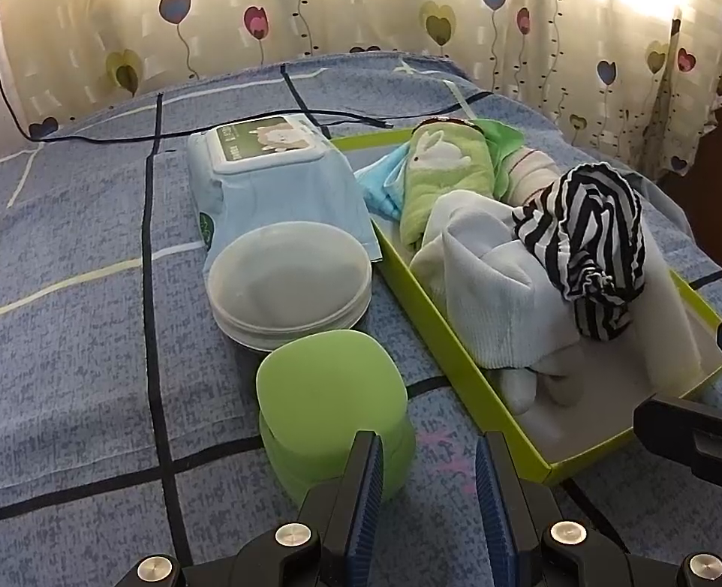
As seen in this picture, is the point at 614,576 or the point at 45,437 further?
the point at 45,437

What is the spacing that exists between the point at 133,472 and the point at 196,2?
0.570m

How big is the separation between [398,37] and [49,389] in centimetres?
65.1

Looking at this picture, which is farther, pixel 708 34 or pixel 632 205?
pixel 708 34

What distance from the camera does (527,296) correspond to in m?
0.169

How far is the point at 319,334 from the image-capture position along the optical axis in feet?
0.539

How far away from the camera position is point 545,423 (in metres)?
0.196

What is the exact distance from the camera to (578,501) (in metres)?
0.169

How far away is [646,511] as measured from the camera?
159 millimetres

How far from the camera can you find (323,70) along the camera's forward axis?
549 mm

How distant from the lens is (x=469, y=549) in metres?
0.158

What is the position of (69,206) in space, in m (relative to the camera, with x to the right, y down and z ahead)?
(-0.258, -0.079, 0.342)

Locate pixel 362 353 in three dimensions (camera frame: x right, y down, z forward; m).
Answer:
(0.000, 0.021, 0.158)

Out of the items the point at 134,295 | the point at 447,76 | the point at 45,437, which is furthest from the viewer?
the point at 447,76

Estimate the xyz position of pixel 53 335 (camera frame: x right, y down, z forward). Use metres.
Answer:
(-0.194, 0.021, 0.241)

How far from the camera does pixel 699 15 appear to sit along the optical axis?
58.9 cm

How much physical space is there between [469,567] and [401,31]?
69.8 cm

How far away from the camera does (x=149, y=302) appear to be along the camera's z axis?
0.855ft

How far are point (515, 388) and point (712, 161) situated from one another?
0.981 meters

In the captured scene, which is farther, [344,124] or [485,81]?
[485,81]

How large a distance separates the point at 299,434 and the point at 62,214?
33.4cm

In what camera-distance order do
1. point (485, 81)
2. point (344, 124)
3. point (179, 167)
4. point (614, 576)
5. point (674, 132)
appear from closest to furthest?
1. point (614, 576)
2. point (179, 167)
3. point (344, 124)
4. point (485, 81)
5. point (674, 132)

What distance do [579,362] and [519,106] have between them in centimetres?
36.1
